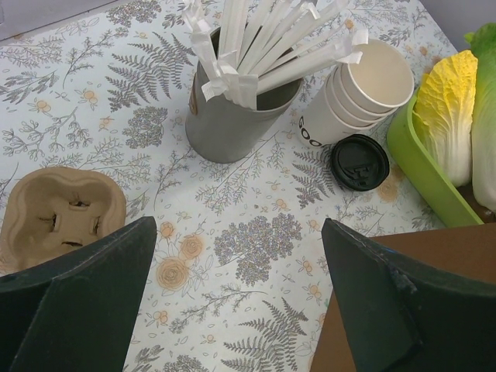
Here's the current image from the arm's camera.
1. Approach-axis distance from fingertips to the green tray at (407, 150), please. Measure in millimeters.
~268 millimeters
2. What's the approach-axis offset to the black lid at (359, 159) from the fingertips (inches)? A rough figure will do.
~10 inches
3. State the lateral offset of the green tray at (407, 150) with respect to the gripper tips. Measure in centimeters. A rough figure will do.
26 centimeters right
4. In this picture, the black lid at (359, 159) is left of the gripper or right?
Right
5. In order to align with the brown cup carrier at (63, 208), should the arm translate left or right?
Left
